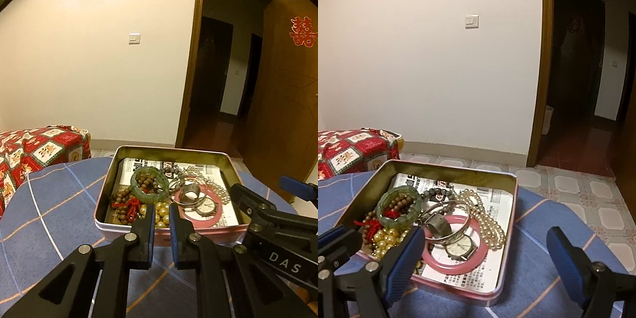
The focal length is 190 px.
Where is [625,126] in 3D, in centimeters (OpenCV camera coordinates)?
(122.2, -31.0, 116.2)

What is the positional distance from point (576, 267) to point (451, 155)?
1483 mm

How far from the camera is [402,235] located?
0.180 m

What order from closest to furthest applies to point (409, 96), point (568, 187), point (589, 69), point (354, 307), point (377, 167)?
1. point (354, 307)
2. point (377, 167)
3. point (568, 187)
4. point (409, 96)
5. point (589, 69)

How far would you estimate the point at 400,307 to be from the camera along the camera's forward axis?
0.425ft

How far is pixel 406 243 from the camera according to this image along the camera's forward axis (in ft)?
0.286

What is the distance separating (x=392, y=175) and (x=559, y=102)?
9.092ft

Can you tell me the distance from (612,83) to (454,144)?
8.285 feet

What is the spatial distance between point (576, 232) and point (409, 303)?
0.209 meters

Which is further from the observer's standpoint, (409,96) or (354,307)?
(409,96)

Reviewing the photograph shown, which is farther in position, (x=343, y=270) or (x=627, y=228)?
(x=627, y=228)

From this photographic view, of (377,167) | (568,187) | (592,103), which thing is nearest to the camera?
(377,167)

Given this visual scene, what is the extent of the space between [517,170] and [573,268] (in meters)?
1.324

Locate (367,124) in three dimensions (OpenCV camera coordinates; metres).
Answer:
(-1.047, -0.354, 1.547)

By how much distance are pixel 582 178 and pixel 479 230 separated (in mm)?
1343

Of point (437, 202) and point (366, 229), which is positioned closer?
point (366, 229)

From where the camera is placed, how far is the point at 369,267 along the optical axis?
0.064m

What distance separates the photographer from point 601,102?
7.569 feet

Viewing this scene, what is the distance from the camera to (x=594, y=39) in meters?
1.857

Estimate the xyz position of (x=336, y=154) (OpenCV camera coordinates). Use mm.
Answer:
(-383, -25, 401)

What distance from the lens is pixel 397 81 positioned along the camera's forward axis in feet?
4.173

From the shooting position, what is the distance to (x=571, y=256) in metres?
0.072

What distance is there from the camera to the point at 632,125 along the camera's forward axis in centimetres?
105.2
